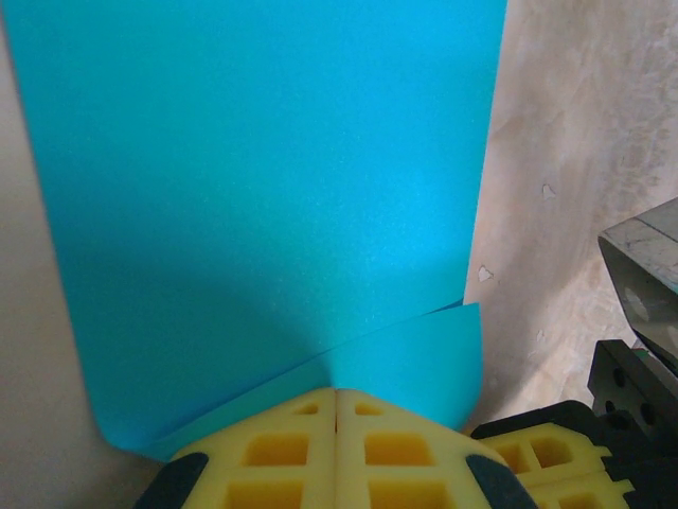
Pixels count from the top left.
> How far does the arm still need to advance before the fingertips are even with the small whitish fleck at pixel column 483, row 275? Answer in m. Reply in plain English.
Projected onto the approach axis, the distance from the fingertips to the small whitish fleck at pixel column 483, row 275 comes to 0.053 m.
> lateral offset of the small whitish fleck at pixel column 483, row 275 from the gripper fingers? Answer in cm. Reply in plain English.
I need to move sideways to line up with the small whitish fleck at pixel column 483, row 275, and the move is 4.9 cm right.
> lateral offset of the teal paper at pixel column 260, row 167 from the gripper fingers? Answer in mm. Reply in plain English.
The lateral shift required before the jaws line up with the teal paper at pixel column 260, row 167 is 13 mm left.
